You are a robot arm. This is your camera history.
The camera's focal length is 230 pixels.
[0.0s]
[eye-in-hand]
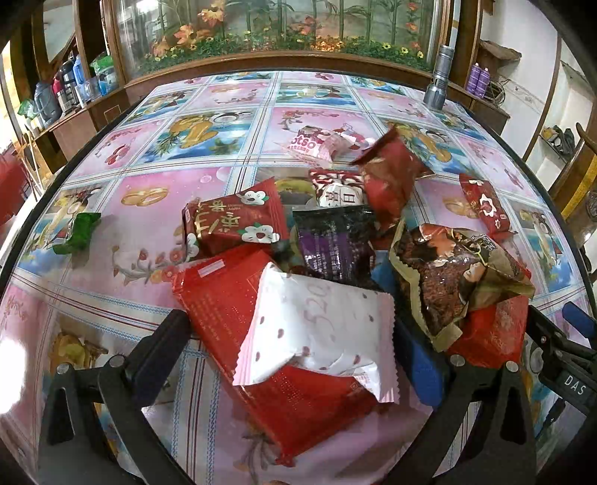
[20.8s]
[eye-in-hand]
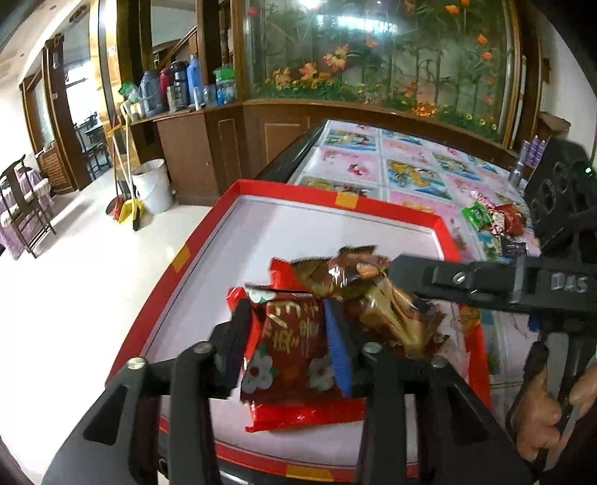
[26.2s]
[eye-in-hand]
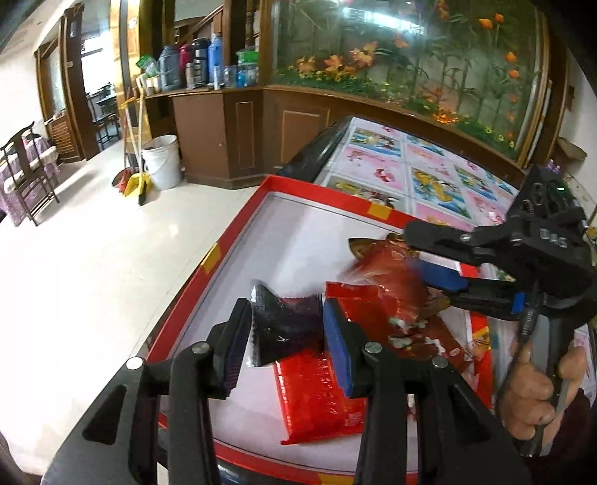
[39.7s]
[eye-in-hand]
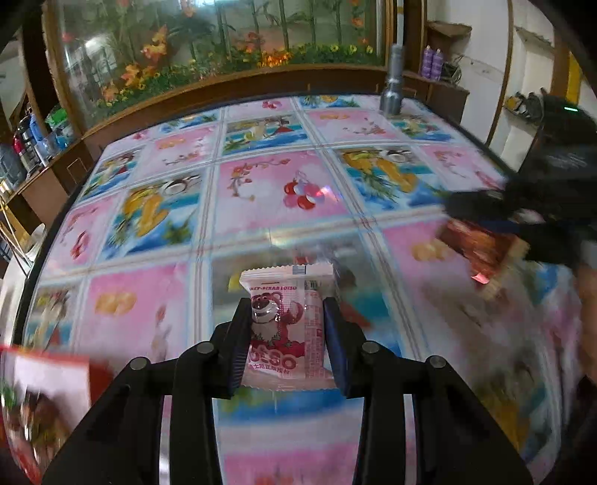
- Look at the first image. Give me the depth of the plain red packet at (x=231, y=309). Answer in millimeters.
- Roughly 99 mm
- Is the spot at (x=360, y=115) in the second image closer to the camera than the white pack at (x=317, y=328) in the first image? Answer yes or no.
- No
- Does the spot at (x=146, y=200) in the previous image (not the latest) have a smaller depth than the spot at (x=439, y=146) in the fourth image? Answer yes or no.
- No
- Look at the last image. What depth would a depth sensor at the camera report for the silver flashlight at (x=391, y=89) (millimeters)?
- Roughly 339 mm
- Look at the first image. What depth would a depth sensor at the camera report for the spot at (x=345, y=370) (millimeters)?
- Roughly 67 mm
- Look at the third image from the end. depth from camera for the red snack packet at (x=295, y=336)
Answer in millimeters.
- Roughly 97 mm
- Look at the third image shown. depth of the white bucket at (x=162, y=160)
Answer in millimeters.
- Roughly 1445 mm
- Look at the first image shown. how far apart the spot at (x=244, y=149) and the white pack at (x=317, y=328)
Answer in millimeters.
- Roughly 187 mm
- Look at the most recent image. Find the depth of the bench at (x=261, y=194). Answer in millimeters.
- Roughly 230 mm
